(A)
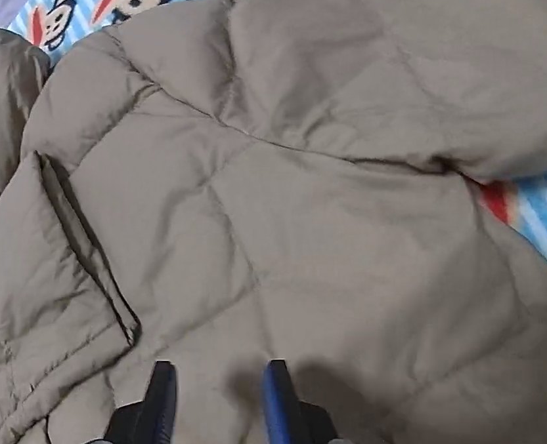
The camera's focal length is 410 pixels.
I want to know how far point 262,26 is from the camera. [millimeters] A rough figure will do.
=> 191 mm
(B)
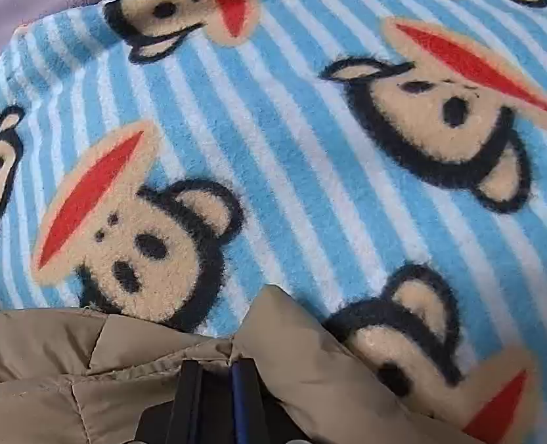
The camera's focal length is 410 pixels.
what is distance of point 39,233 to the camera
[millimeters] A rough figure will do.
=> 144 mm
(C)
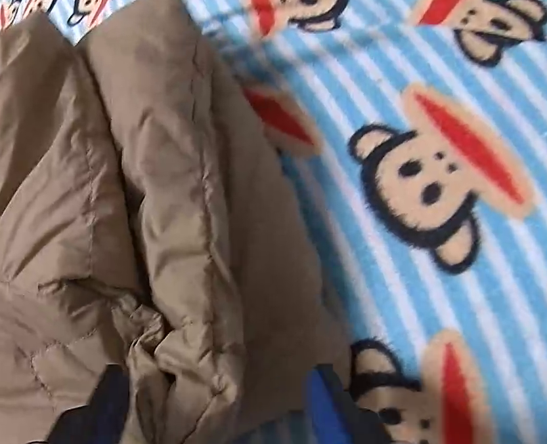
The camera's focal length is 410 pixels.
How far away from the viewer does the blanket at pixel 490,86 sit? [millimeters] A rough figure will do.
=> 176 mm
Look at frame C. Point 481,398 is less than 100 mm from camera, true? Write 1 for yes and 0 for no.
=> 0
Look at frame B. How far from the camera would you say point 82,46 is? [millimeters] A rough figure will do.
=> 169 mm
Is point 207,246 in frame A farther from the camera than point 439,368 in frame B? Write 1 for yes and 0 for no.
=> 1
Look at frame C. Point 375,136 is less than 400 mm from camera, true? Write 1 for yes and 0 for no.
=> 1
